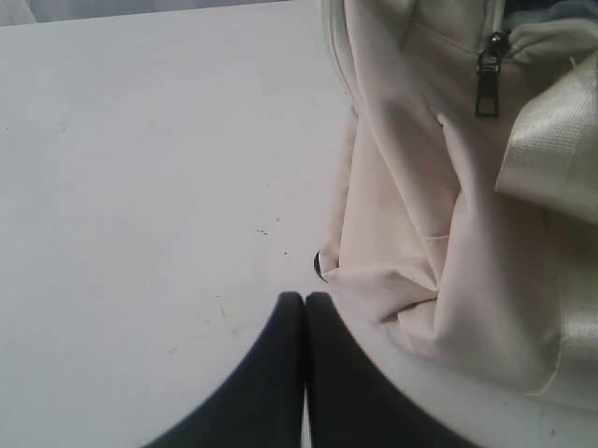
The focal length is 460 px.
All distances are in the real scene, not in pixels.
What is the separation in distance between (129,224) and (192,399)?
15.3 cm

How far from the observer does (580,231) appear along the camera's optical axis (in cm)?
18.2

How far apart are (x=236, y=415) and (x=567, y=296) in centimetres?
16.5

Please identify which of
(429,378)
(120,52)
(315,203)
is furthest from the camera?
(120,52)

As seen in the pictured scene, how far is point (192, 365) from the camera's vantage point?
0.255 meters

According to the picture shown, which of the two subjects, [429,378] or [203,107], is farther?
[203,107]

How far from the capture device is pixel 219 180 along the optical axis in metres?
0.375

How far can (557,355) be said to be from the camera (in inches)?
7.25

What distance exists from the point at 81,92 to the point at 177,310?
1.110 feet

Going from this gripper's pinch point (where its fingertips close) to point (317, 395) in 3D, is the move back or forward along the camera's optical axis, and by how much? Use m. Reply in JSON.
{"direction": "back", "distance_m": 0.044}

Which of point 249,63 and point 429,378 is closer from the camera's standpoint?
point 429,378

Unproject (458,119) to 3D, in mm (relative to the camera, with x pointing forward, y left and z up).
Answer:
(200, -69, 36)

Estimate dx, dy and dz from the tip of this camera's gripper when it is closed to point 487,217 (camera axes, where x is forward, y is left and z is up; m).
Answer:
(0.062, -0.073, 0.026)

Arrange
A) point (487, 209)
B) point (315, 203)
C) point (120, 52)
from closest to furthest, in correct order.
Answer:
1. point (487, 209)
2. point (315, 203)
3. point (120, 52)

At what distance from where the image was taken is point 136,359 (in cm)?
26.1

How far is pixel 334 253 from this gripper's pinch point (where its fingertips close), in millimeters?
172

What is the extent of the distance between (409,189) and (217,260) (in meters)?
0.158

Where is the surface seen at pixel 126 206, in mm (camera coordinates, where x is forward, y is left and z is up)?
(361, 133, -3)

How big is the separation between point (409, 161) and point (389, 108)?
0.95 inches

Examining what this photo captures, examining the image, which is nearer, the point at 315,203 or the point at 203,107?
the point at 315,203

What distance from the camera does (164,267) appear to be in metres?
0.310

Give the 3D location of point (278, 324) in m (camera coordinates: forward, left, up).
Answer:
(0.096, 0.004, -0.025)

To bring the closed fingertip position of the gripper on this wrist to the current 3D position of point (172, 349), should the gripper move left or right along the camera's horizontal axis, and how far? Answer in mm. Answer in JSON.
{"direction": "left", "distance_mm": 73}

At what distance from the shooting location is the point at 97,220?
1.154ft

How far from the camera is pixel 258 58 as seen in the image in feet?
1.761

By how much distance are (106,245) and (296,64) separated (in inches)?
11.60

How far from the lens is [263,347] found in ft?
0.288
